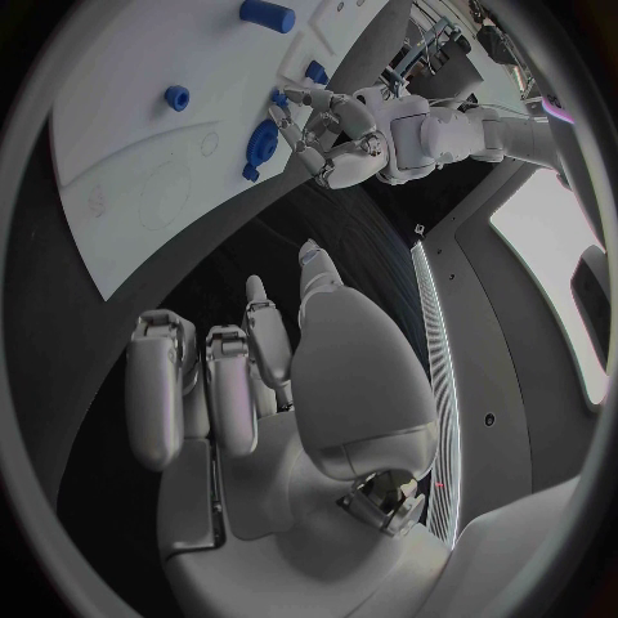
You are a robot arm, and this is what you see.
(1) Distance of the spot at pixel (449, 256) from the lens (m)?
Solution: 1.83
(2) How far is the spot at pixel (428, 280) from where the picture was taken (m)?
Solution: 2.03
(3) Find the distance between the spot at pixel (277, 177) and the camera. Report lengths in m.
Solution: 0.37
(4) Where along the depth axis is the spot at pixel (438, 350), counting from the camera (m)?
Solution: 1.39
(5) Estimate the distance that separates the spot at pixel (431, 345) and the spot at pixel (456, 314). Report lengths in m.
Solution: 0.37
